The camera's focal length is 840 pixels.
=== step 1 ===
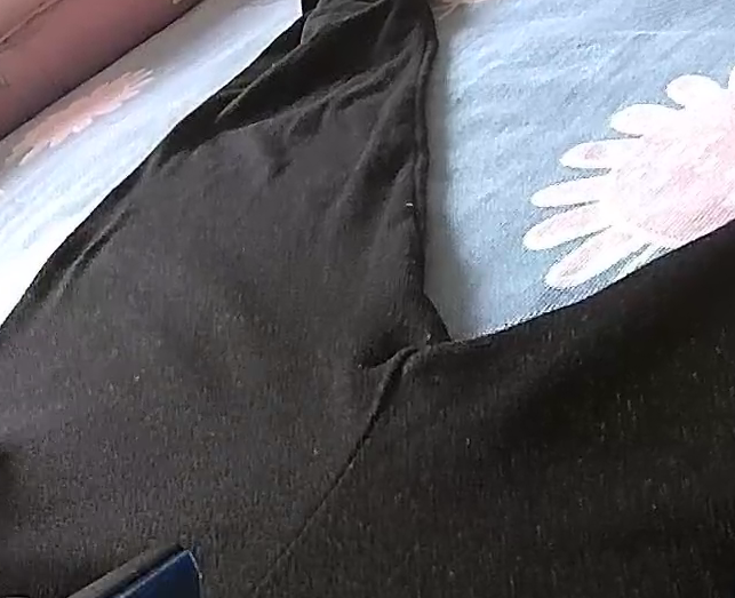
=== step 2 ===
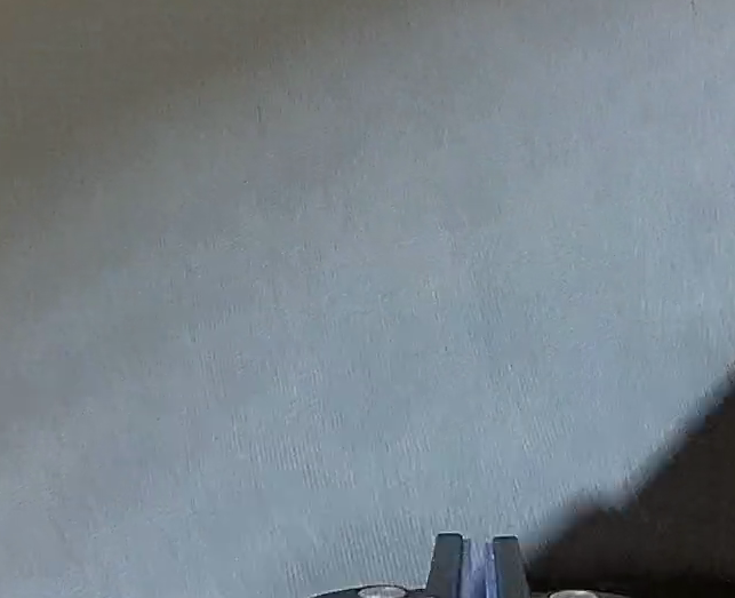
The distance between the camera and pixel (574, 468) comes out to 16.3 cm.
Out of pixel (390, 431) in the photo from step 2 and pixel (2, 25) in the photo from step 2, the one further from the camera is pixel (2, 25) in the photo from step 2.
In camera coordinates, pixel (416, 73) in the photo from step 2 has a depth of 22.6 cm.
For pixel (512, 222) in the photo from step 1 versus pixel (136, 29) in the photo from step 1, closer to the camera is pixel (512, 222) in the photo from step 1.
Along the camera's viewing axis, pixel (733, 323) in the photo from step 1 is 18.8 cm out.
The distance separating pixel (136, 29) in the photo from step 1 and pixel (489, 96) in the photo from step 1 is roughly 59.0 cm.
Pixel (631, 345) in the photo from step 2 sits 17.9 cm from the camera.
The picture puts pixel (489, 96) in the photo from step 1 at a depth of 37.9 cm.
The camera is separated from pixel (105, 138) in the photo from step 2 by 21.4 cm.
